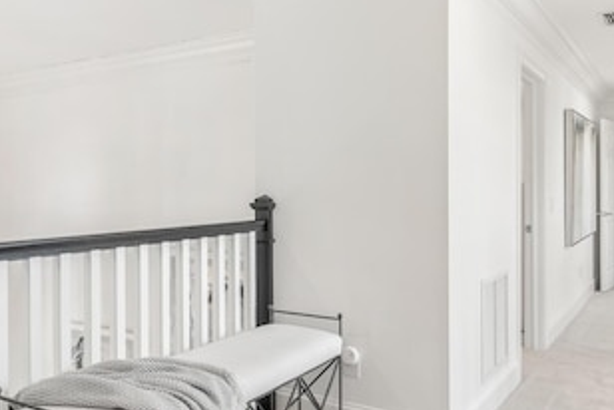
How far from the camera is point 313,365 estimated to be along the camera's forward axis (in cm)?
261

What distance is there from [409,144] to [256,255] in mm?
944

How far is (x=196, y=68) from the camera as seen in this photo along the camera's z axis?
5.11 metres

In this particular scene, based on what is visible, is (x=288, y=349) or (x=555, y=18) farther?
(x=555, y=18)

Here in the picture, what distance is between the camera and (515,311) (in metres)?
3.80

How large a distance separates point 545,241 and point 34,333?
3785 millimetres

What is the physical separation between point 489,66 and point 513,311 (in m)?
1.43

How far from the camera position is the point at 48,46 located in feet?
16.5

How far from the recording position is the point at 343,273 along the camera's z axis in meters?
3.06

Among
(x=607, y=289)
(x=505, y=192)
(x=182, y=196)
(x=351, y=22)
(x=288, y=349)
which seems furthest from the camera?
(x=607, y=289)

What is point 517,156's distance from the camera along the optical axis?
3.94 metres

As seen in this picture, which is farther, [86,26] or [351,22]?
[86,26]

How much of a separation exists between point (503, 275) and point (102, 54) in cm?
378

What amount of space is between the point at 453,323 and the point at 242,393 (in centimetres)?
112

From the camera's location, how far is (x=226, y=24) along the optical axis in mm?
4475

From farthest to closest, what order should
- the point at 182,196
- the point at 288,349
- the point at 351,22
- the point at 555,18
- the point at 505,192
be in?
the point at 182,196 > the point at 555,18 > the point at 505,192 > the point at 351,22 > the point at 288,349

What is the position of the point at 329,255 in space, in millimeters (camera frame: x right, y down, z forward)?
(110, 253, 3090)

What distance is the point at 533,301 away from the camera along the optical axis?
4.64 metres

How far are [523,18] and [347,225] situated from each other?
1891 millimetres

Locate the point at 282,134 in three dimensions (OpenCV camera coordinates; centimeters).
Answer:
(-13, -36, 324)

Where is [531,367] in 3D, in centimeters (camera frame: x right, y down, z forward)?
(148, 108, 417)

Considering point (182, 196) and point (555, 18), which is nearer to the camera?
point (555, 18)

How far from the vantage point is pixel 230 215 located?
5.05 metres
